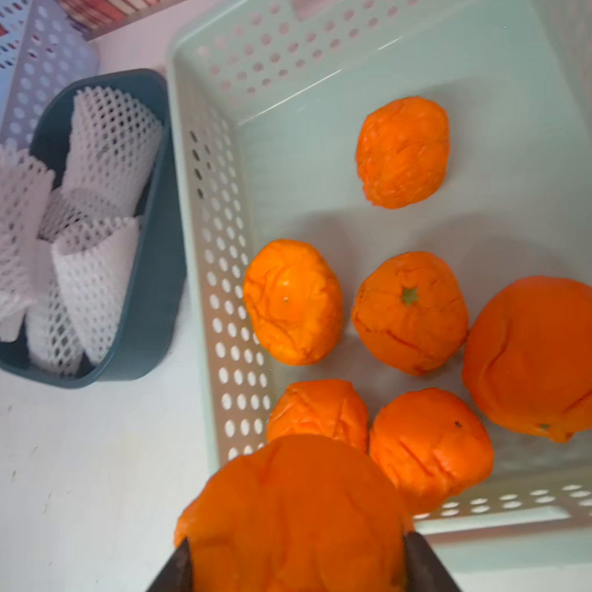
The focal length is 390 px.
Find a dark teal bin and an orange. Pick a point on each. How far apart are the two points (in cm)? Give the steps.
Dark teal bin: pixel (141, 343), depth ≈ 30.2 cm
Orange: pixel (296, 526), depth ≈ 7.5 cm
Offset in the image plane ≈ 12.8 cm
Depth offset = 30.2 − 7.5 = 22.7 cm
Distance = √(offset in the image plane² + depth offset²) = √(12.8² + 22.7²) = 26.1 cm
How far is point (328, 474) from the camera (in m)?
0.08
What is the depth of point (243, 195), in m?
0.32
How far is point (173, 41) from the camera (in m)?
0.28
